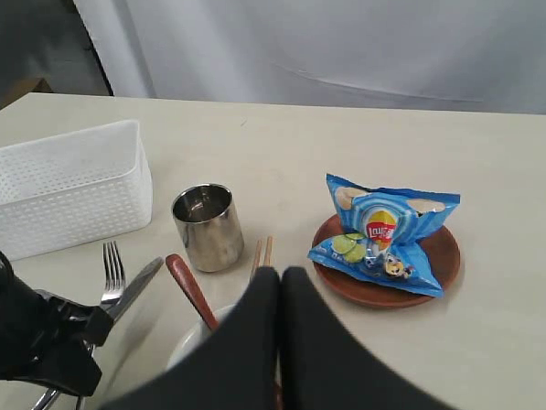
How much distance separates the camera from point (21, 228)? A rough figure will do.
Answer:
548 mm
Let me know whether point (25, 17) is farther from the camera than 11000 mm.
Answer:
No
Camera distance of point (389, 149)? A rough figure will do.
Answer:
641 mm
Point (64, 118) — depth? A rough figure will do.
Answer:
889 mm
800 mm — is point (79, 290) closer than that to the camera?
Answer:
Yes
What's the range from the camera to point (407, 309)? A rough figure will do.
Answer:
435 mm
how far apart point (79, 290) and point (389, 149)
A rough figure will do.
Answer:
441 mm
